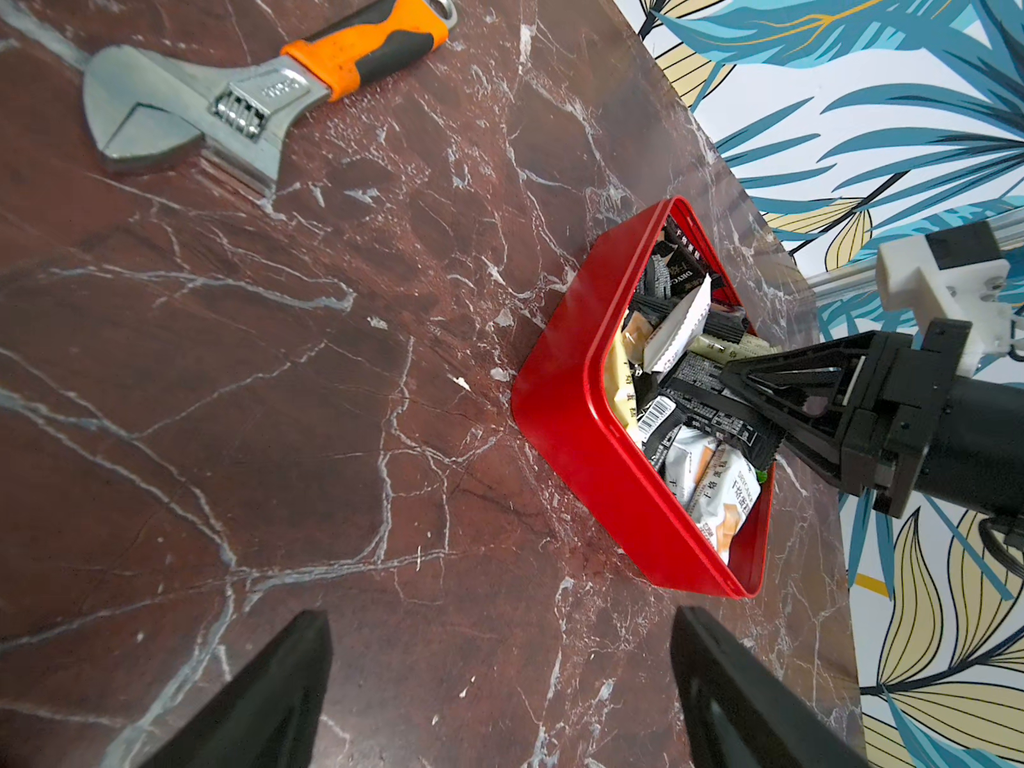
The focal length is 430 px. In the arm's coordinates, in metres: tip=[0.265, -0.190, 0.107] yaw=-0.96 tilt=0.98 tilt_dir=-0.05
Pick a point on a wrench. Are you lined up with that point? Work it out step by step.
Wrench: at (199, 112)
Spot straight below the gripper: (331, 574)
Offset right in the picture ≈ -0.063 m
Offset up in the picture ≈ 0.148 m
Picture right, in the arm's axes = (cos(yaw), sin(yaw)) = (cos(-0.96), sin(-0.96)) = (0.574, -0.819)
Picture up, in the arm's axes = (-sin(yaw), cos(yaw)) = (0.819, 0.574)
Move = offset right × picture right + offset up × picture up = -0.063 × (0.574, -0.819) + 0.148 × (0.819, 0.574) = (0.085, 0.137) m
New position = tip + move = (0.265, -0.190) + (0.085, 0.137) = (0.350, -0.053) m
Distance to move = √(0.085² + 0.137²) = 0.161 m
Lined up (within 0.02 m)? 0.161 ≥ 0.02, so no
